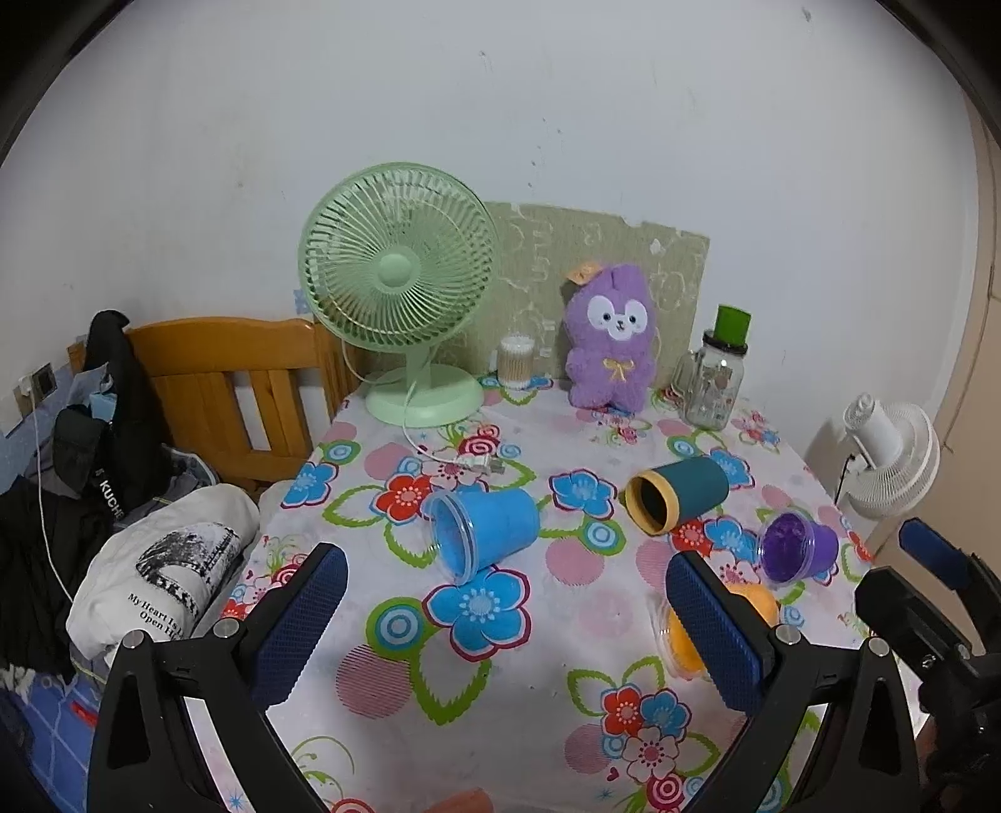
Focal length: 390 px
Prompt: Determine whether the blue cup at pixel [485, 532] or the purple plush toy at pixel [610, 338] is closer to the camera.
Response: the blue cup

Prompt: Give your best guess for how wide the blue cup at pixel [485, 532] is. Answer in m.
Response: 0.067 meters

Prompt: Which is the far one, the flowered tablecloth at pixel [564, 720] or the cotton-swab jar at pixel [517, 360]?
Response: the cotton-swab jar

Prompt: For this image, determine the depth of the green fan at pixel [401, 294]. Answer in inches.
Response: 14.4 inches

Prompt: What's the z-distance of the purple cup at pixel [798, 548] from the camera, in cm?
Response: 27.2 centimeters

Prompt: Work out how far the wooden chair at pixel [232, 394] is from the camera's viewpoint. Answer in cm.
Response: 63.7 centimeters

